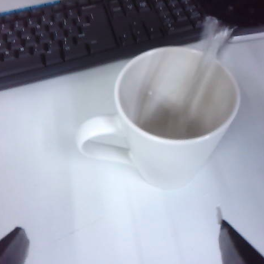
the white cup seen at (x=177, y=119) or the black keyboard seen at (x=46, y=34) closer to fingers The white cup
